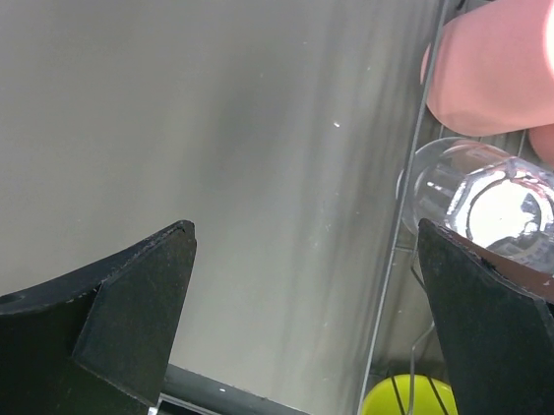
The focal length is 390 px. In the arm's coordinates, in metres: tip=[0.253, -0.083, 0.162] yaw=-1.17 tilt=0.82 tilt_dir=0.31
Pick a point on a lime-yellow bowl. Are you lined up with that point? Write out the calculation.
Lime-yellow bowl: pixel (425, 395)
Spot straight below the gripper: (288, 194)
Error right in the picture ≈ 0.105 m
Error up in the picture ≈ -0.155 m
Picture right, in the arm's axes = (cos(yaw), sin(yaw)) = (cos(-1.17), sin(-1.17)) = (0.390, -0.921)
Picture up, in the arm's axes = (-sin(yaw), cos(yaw)) = (0.921, 0.390)
Move = error right × picture right + error up × picture up = 0.105 × (0.390, -0.921) + (-0.155) × (0.921, 0.390) = (-0.102, -0.157) m
New position = tip + move = (0.253, -0.083) + (-0.102, -0.157) = (0.151, -0.240) m
Distance to move = √((-0.102)² + (-0.157)²) = 0.187 m
Lined up (within 0.02 m)? 0.187 ≥ 0.02, so no
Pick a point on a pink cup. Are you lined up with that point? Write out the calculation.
Pink cup: pixel (523, 61)
Spot straight below the gripper: (288, 194)
Error right in the picture ≈ 0.094 m
Error up in the picture ≈ 0.068 m
Picture right, in the arm's axes = (cos(yaw), sin(yaw)) = (cos(-1.17), sin(-1.17)) = (0.390, -0.921)
Picture up, in the arm's axes = (-sin(yaw), cos(yaw)) = (0.921, 0.390)
Move = error right × picture right + error up × picture up = 0.094 × (0.390, -0.921) + 0.068 × (0.921, 0.390) = (0.099, -0.060) m
New position = tip + move = (0.253, -0.083) + (0.099, -0.060) = (0.352, -0.143) m
Distance to move = √(0.099² + (-0.060)²) = 0.116 m
Lined up (within 0.02 m)? 0.116 ≥ 0.02, so no
